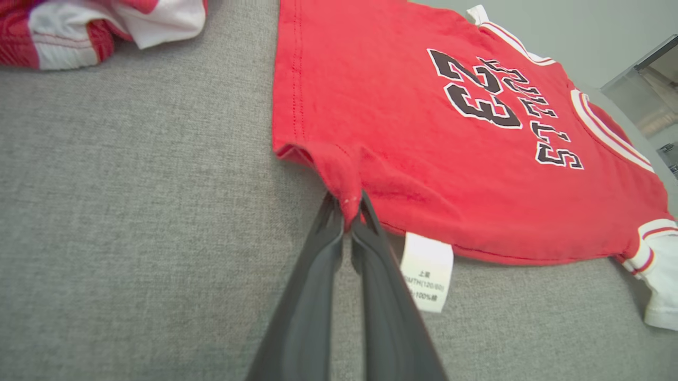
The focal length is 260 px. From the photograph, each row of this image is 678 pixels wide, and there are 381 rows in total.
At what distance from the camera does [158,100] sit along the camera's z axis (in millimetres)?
125

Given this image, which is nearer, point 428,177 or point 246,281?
point 246,281

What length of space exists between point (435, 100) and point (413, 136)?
51 mm

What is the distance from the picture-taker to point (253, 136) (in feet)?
0.439

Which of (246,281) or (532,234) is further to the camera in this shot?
(532,234)

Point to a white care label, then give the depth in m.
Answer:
(426, 271), 0.112 m

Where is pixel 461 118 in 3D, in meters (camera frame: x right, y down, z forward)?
(0.097, -0.051, 0.201)

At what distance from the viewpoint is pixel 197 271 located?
0.101 meters

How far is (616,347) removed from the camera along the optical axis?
0.541 ft

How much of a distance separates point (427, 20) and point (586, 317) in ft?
0.994

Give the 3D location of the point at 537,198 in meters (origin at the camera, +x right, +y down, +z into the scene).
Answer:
(0.148, 0.011, 0.187)

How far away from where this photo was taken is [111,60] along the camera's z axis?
4.98 inches

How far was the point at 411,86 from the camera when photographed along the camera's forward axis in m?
0.199

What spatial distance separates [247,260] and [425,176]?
0.110 m

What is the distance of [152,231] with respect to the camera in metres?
0.101

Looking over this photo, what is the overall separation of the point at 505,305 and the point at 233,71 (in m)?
0.206

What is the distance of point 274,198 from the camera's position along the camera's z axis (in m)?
0.123

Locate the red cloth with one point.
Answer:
(339, 174)

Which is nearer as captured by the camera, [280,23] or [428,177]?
[428,177]
